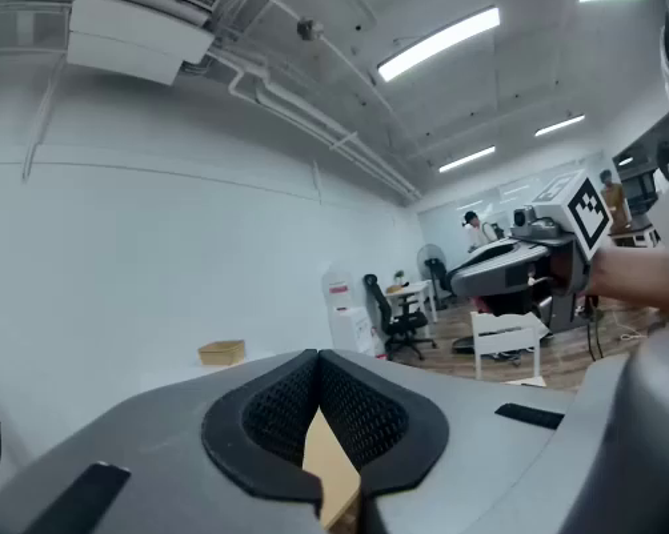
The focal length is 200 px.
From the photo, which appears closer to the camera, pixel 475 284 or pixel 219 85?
pixel 475 284

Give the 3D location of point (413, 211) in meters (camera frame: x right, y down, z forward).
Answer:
(2.122, -1.457, 5.104)

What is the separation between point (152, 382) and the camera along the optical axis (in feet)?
1.444

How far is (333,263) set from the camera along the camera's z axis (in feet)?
7.579

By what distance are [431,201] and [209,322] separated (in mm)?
5296

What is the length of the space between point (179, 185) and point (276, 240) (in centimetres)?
90.8

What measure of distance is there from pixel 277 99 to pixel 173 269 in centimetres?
167.1

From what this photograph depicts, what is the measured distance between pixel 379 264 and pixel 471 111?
3.540 metres

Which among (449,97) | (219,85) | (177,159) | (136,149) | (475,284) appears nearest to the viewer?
(475,284)

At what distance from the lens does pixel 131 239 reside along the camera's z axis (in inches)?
33.08

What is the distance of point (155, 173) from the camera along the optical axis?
971 mm

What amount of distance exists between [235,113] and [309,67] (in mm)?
1133

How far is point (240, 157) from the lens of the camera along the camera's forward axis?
5.108 ft

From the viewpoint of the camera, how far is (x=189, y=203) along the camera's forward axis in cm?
116.2

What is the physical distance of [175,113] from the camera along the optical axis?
1.076 meters

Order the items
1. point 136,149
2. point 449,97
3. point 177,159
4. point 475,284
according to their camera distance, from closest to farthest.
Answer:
point 475,284 < point 136,149 < point 177,159 < point 449,97

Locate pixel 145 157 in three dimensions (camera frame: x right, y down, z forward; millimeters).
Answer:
(-1275, -737, 912)

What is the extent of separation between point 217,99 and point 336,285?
7.399 ft

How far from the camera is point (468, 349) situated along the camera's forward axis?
2038 mm

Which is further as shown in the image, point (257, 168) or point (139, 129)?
point (257, 168)

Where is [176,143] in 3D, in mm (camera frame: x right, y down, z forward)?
(-1188, -940, 1095)

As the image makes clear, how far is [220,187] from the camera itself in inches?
53.82

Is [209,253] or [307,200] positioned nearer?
[209,253]
